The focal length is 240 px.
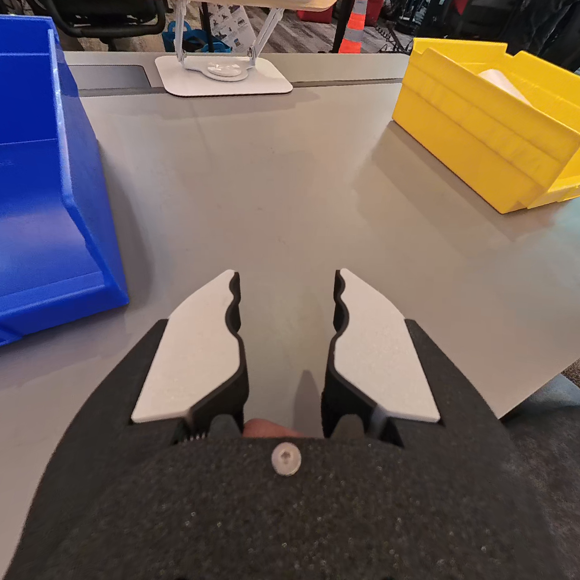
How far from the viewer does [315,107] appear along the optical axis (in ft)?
1.43

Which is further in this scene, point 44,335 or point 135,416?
point 44,335

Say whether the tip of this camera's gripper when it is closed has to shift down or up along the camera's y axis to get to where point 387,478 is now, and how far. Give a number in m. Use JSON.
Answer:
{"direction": "down", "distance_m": 0.046}

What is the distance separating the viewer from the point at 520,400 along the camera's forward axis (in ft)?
0.64

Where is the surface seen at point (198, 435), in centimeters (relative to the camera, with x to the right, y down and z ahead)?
(-2.5, 3.9, 6.6)

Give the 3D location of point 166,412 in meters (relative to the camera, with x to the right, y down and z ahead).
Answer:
(-0.031, 0.031, 0.061)

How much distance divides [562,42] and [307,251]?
214.0 centimetres

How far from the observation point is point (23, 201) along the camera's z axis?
0.786ft

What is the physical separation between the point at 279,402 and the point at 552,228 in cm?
42.2

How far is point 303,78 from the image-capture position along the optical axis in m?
0.50

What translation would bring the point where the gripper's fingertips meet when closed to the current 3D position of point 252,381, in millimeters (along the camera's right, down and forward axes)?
(-26, 78, 36)

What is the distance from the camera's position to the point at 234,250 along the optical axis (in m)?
0.24

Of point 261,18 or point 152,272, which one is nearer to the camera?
point 152,272

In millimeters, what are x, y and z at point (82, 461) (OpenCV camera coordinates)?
(-44, 37, 52)

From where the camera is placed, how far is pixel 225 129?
14.17 inches

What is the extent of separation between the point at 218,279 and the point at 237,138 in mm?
320

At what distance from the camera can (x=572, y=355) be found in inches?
8.80

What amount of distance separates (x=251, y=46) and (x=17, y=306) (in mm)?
580

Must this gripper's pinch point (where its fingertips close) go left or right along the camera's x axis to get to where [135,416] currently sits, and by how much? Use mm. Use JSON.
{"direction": "left", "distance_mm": 37}

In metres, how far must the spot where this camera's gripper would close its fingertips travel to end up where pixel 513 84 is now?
0.59

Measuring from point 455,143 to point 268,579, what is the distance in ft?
1.55

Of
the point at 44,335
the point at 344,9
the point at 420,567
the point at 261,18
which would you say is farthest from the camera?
the point at 261,18

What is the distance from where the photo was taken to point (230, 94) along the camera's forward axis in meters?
0.41

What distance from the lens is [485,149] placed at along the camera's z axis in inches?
12.54

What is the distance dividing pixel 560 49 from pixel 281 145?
2.02m

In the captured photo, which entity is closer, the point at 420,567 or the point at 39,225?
the point at 420,567

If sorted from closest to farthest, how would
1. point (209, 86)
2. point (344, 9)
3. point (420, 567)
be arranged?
point (420, 567) → point (209, 86) → point (344, 9)
